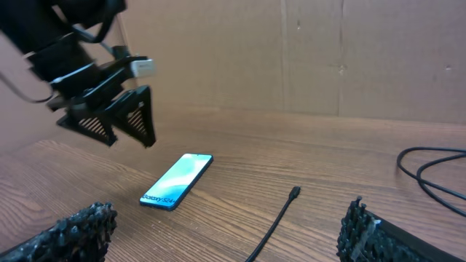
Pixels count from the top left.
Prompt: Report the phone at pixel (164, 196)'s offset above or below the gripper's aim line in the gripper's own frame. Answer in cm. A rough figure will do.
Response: down 20

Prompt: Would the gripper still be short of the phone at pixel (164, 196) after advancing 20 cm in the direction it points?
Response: yes

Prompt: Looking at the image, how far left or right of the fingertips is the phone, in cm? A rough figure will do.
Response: left 12

